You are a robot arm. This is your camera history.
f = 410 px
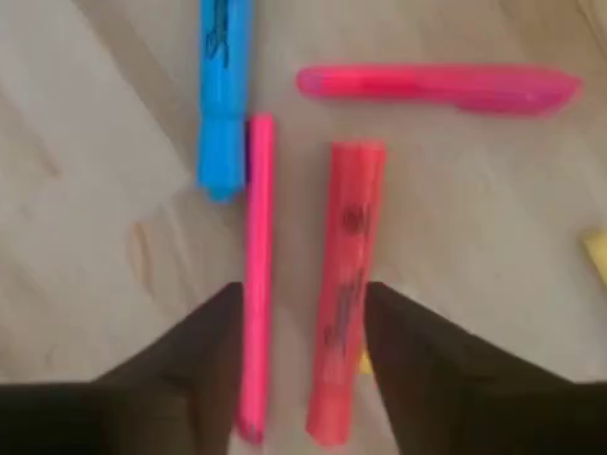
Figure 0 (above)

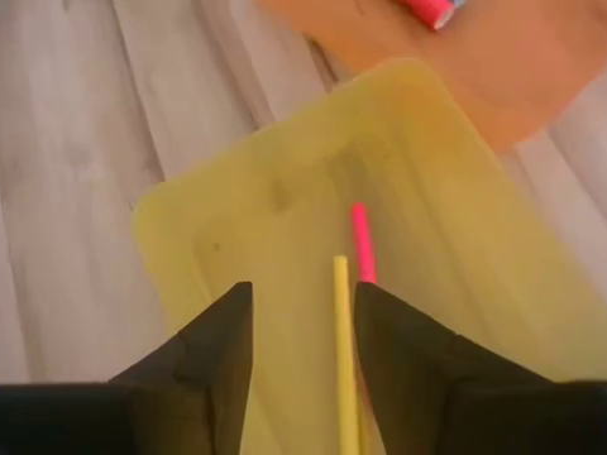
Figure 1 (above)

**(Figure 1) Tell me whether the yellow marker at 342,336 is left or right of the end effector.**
It's right for the yellow marker at 342,336.

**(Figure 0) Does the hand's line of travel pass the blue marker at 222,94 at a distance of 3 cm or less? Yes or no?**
No.

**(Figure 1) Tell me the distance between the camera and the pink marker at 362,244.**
The pink marker at 362,244 sits about 26 cm away.

